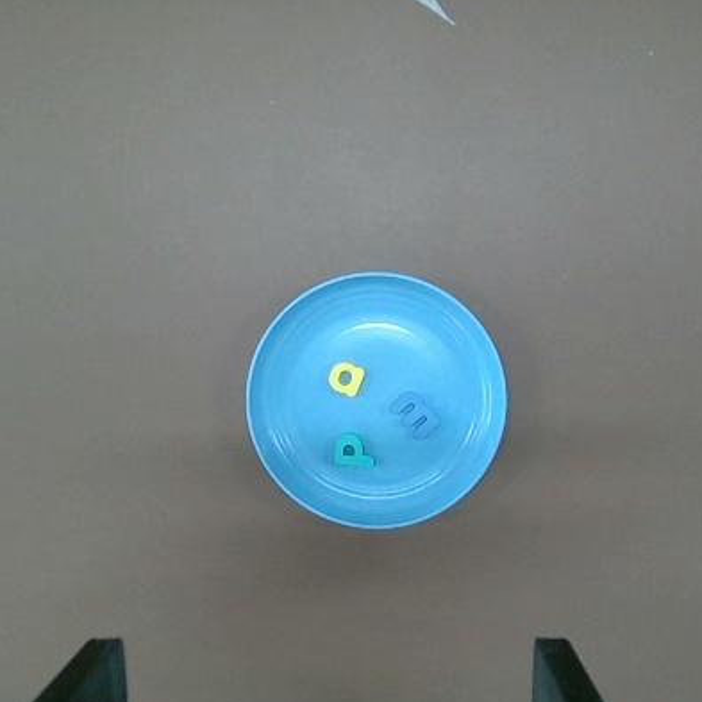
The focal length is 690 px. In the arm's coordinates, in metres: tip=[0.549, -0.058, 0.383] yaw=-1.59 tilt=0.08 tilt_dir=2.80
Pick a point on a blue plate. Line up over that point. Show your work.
Blue plate: at (376, 383)
Spot straight below the gripper: (375, 388)
Offset right in the image ≈ 0.001 m
Offset up in the image ≈ 0.004 m
Image right, in the arm's axes = (cos(yaw), sin(yaw)) = (cos(-1.59), sin(-1.59)) = (-0.019, -1.000)
Image up, in the arm's axes = (-sin(yaw), cos(yaw)) = (1.000, -0.019)
Move = offset right × image right + offset up × image up = 0.001 × (-0.019, -1.000) + 0.004 × (1.000, -0.019) = (0.004, -0.001) m
New position = tip + move = (0.549, -0.058) + (0.004, -0.001) = (0.553, -0.059) m
Distance to move = √(0.004² + (-0.001)²) = 0.004 m
Lined up before moving (within 0.02 m)? 0.004 < 0.02, so yes
